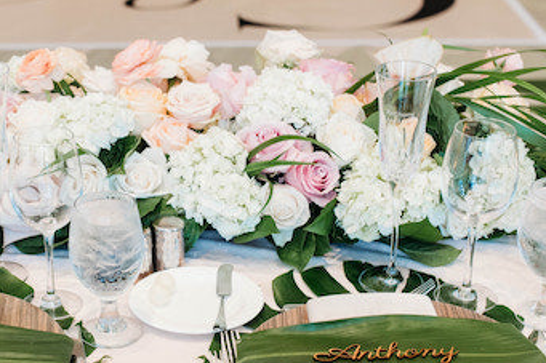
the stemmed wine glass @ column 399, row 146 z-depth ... 1.8 m
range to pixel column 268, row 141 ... 1.9 m
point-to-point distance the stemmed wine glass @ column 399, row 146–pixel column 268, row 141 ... 0.2 m
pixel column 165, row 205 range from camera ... 2.0 m
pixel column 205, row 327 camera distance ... 1.8 m
